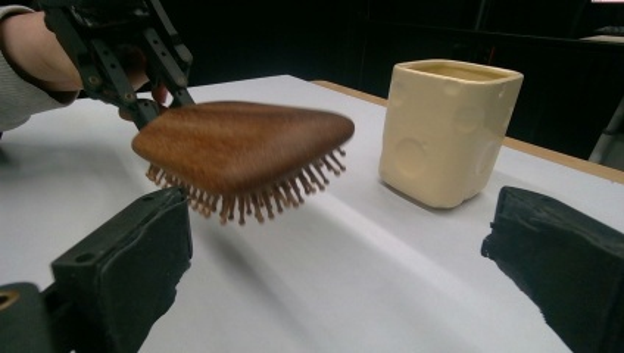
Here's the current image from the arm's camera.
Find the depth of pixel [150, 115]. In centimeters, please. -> Roughly 22.1 cm
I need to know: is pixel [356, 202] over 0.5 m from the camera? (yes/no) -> No
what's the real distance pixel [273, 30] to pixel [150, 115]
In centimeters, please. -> Roughly 114.4 cm
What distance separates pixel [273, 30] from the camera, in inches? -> Roughly 48.7 in
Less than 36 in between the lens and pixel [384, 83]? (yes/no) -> No
